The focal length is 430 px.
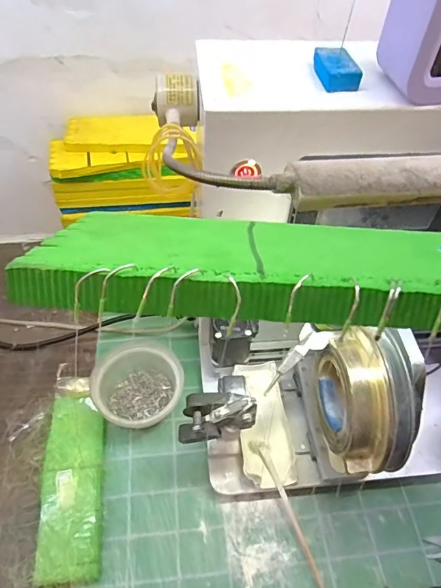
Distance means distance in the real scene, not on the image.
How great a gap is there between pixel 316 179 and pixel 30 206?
21.28 inches

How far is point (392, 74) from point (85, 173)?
0.34 meters

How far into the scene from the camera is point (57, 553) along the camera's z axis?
39.8 cm

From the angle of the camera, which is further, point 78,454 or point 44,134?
point 44,134

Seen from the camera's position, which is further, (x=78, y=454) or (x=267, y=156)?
(x=78, y=454)

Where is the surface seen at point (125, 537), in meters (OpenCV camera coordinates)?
(-0.092, 0.236, 0.418)

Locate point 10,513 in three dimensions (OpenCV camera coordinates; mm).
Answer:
(-209, 218, 427)

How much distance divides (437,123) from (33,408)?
0.48m

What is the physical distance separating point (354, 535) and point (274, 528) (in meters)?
0.08

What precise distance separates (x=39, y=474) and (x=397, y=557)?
0.37m

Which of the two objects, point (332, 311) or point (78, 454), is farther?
point (78, 454)

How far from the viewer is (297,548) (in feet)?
1.37

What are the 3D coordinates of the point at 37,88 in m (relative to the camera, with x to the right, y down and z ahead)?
(-0.214, -0.241, 0.504)

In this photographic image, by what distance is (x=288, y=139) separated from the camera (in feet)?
0.95

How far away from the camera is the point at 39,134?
54.8 centimetres

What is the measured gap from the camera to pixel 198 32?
482mm

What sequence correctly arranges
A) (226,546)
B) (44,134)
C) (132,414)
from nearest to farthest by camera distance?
(226,546) < (132,414) < (44,134)

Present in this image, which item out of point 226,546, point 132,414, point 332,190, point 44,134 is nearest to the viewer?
point 332,190

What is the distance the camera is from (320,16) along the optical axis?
0.48m

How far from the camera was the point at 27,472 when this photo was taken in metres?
0.45

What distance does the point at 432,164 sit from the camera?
215 millimetres

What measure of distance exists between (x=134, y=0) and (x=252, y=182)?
1.230ft

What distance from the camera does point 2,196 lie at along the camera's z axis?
61.6 centimetres
